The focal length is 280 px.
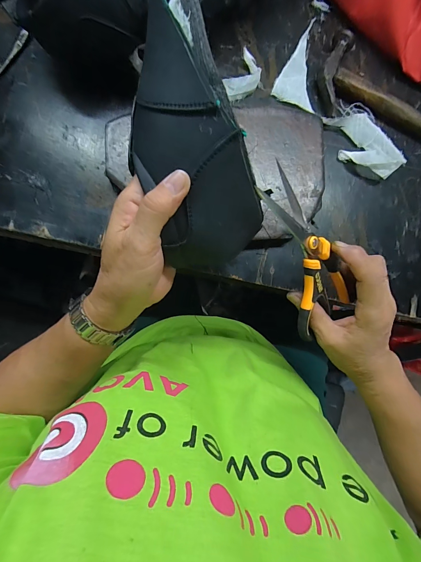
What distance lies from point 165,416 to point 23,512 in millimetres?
91

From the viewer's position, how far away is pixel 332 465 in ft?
0.687

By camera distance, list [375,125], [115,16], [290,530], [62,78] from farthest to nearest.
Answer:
1. [375,125]
2. [62,78]
3. [115,16]
4. [290,530]

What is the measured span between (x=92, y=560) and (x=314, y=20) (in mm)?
590

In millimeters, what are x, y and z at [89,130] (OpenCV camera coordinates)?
(-151, -187, 351)

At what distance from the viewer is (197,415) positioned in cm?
21.7

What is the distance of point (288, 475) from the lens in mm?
189

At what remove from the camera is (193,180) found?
0.640 feet

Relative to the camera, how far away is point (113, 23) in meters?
0.288

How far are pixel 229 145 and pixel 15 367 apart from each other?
0.264 meters

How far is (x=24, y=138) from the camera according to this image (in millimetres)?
342

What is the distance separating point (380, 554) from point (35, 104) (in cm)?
52.0

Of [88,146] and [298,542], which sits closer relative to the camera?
[298,542]

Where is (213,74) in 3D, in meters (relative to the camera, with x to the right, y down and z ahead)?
(0.002, -0.129, 0.176)

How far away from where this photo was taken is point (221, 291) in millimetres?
1088

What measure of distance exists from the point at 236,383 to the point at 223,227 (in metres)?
0.151

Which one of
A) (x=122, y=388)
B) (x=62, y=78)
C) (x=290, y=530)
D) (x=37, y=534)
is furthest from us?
(x=62, y=78)

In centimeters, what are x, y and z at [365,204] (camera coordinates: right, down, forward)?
(21.3, -10.5, 38.8)

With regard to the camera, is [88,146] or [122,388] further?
[88,146]

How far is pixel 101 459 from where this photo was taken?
174 millimetres

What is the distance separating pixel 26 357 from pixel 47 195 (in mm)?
195

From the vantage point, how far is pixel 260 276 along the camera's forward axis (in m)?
0.369

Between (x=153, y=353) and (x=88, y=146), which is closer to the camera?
(x=153, y=353)
